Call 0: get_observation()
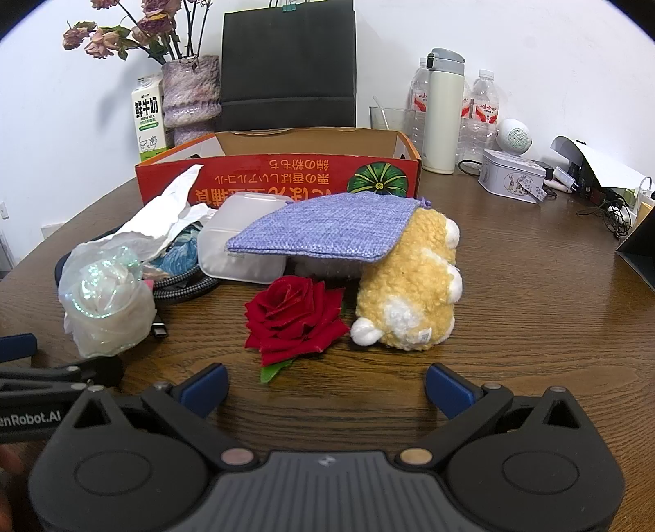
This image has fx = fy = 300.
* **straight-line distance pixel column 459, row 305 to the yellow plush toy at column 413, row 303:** 77 mm
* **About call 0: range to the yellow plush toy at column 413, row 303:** 146 mm
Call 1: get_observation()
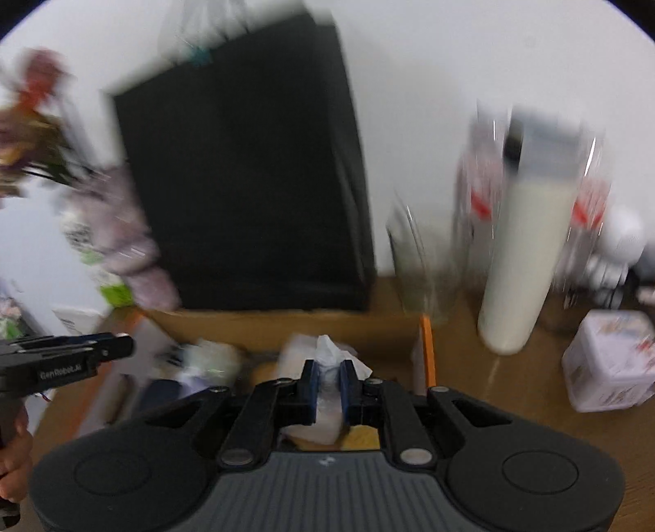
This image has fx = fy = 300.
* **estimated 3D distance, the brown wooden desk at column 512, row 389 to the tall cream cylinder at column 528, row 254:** 135 mm
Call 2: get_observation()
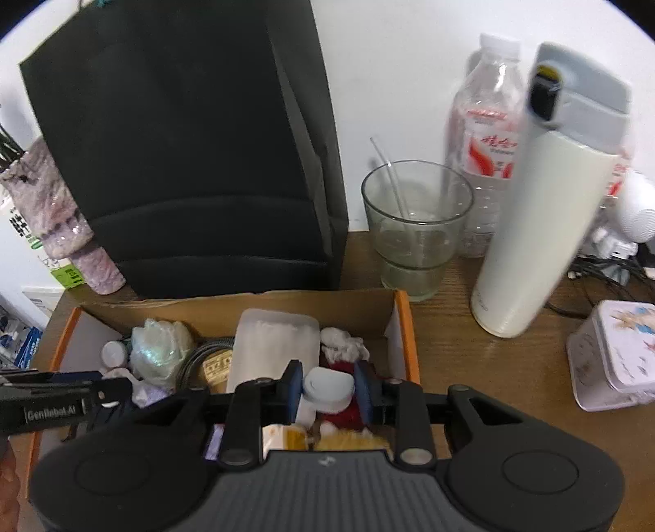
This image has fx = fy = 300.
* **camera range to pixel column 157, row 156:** 180 mm
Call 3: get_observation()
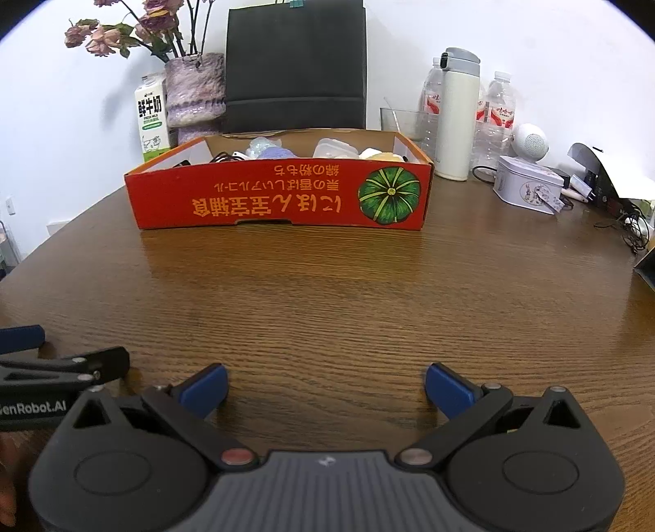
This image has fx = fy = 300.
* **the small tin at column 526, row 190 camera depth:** 363 mm
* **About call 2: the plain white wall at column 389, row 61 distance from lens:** 196 mm
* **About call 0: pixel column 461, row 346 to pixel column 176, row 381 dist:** 169 mm
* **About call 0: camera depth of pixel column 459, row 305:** 204 mm
